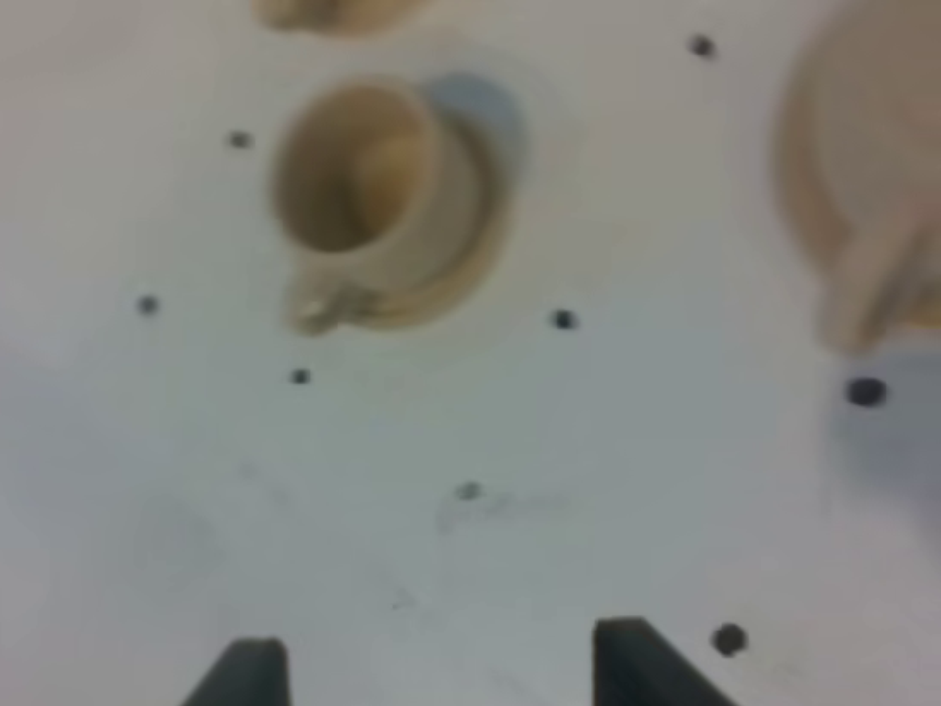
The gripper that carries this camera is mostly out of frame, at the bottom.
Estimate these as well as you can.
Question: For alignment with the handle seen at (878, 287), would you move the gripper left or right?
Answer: right

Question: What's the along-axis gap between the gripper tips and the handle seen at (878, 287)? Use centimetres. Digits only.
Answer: 15.3

